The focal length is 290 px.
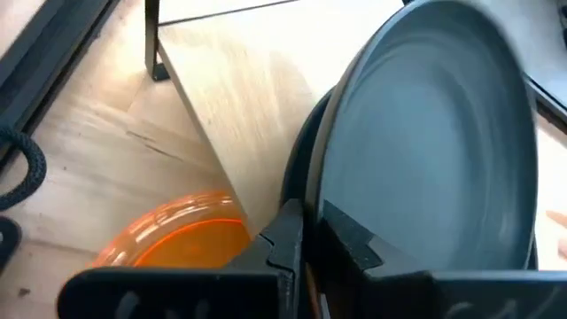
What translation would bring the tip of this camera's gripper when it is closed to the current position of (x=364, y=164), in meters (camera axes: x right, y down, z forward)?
(0.026, -0.018, 0.023)

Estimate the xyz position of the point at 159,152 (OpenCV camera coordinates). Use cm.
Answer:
(-7.8, -0.6, 17.7)

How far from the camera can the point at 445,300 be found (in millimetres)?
35

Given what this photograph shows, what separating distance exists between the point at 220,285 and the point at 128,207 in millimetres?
155

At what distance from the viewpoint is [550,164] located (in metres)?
0.403

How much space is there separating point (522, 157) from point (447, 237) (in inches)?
3.30

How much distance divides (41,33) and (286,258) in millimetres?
171

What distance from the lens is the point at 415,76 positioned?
14.7cm

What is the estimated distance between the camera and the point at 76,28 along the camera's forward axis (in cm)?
15.5

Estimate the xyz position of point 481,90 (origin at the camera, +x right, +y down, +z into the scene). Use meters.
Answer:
(0.122, -0.044, 0.176)

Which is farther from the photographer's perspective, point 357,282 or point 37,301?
point 37,301

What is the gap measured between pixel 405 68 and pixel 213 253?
0.503 ft

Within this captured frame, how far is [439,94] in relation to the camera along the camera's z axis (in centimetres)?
16.1

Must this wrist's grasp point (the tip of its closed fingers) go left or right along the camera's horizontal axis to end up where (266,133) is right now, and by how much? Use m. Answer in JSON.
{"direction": "left", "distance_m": 0.021}

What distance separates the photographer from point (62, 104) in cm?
15.8

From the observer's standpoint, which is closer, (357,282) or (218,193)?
(357,282)

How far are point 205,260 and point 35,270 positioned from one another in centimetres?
8.3

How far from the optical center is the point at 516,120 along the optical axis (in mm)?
188

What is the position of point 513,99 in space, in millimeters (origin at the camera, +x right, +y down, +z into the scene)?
(148, -40, 184)

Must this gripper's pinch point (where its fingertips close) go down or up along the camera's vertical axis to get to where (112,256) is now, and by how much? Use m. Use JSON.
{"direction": "down", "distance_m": 0.033}

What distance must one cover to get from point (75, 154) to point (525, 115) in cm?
27.9

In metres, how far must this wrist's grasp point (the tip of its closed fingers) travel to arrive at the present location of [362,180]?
0.036

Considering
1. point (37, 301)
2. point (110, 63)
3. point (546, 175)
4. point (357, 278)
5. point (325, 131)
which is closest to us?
point (357, 278)

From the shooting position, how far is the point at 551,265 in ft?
1.197

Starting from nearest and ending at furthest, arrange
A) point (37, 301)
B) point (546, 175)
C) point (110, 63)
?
1. point (37, 301)
2. point (110, 63)
3. point (546, 175)

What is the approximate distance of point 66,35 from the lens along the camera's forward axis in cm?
15.1

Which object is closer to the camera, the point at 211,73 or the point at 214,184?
the point at 211,73
